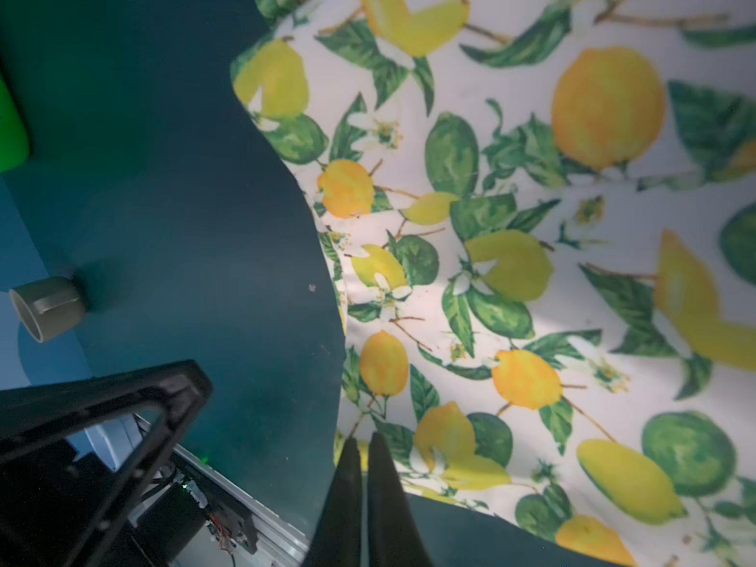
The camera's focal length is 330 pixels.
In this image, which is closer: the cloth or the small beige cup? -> the cloth
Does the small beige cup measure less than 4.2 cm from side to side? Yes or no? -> no
